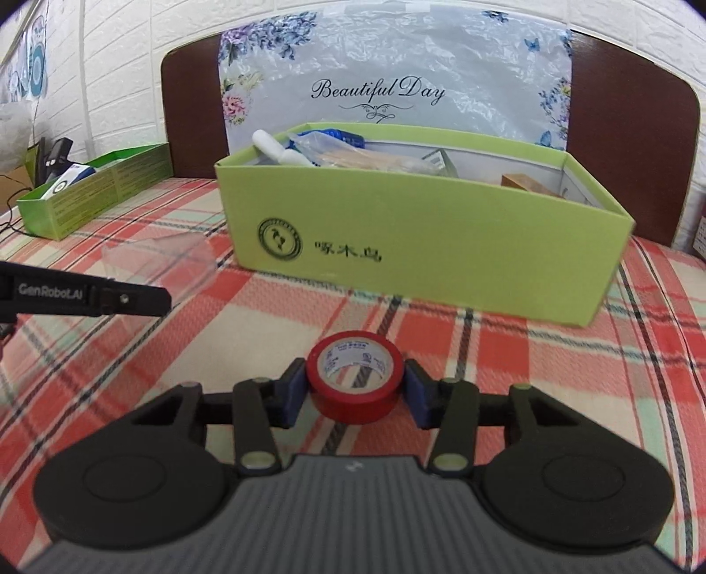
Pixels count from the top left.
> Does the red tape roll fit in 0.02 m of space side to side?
Nope
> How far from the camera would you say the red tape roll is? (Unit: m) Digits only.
0.112
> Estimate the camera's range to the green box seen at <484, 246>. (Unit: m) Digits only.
0.179
